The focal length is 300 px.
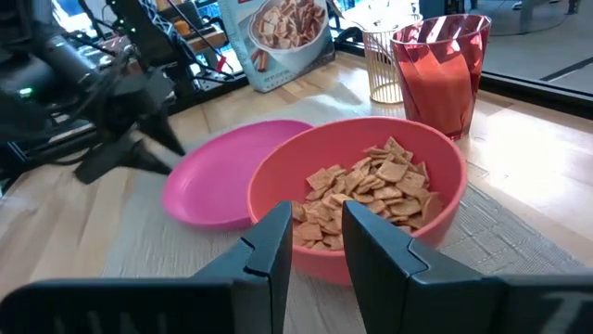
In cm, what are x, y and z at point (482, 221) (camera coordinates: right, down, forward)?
(14.7, 4.4, 23.4)

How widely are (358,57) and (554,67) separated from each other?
7.410 ft

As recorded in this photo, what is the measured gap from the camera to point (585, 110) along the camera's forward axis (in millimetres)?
303

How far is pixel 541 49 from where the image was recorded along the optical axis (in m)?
2.35

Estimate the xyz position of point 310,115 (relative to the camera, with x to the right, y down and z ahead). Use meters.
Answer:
(0.025, -0.078, 0.469)

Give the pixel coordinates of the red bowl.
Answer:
(372,200)

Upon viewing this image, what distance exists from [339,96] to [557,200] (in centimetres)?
33.6

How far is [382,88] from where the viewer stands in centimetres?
45.2

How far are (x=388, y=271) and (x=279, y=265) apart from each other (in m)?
0.03

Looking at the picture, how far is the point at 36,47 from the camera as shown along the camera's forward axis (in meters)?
0.30

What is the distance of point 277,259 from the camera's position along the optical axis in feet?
0.22

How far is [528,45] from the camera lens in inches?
97.52

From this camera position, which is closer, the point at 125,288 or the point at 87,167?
the point at 125,288

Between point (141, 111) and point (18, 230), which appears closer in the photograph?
point (141, 111)

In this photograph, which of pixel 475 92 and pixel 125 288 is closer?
pixel 125 288

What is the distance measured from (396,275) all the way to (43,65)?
1.284 feet

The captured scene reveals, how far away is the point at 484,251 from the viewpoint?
0.699ft

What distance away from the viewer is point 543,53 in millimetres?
2302
